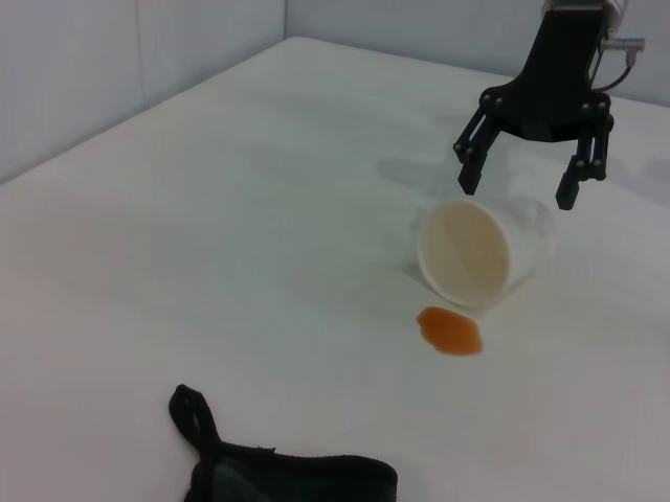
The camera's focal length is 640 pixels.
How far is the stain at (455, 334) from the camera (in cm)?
39.5
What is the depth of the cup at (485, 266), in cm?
42.3
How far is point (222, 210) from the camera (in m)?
0.493
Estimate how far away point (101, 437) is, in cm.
30.2
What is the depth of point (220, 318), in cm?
38.5
